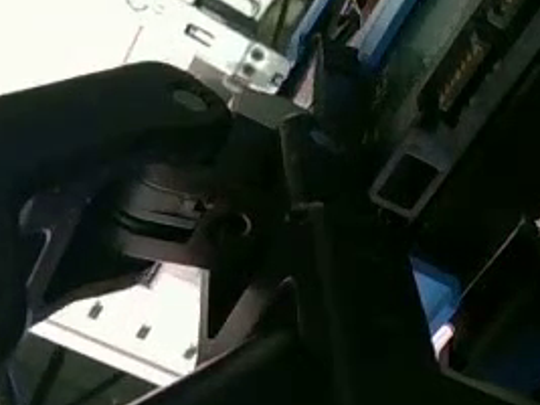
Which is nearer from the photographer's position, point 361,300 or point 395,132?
point 361,300

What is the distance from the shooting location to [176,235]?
112 mm

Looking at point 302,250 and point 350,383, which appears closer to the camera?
point 350,383

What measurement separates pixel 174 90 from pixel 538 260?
2.29 inches

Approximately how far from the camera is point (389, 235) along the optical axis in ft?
0.321

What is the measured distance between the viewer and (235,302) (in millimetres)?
111

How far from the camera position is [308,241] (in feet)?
0.307

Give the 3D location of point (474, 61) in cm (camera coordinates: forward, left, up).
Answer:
(10.9, -2.8, 2.0)

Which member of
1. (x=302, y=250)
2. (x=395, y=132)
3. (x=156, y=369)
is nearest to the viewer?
(x=302, y=250)

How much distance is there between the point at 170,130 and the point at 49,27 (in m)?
0.433

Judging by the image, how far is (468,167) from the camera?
0.112 meters

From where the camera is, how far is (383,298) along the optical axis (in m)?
0.086

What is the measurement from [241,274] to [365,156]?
0.026 m

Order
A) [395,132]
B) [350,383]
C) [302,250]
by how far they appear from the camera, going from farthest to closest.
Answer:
[395,132] > [302,250] > [350,383]

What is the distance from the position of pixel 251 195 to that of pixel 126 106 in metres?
0.022

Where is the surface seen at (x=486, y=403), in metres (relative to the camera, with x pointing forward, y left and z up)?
(0.085, -0.023, -0.022)

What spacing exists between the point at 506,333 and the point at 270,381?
5.1 centimetres

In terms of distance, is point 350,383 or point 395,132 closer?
point 350,383

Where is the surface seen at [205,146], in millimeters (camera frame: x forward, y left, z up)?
(109, 8, 8)

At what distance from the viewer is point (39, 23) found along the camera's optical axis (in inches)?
19.92

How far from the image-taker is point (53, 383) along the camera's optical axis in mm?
1649

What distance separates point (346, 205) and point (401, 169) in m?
0.017

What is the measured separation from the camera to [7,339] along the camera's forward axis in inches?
2.76
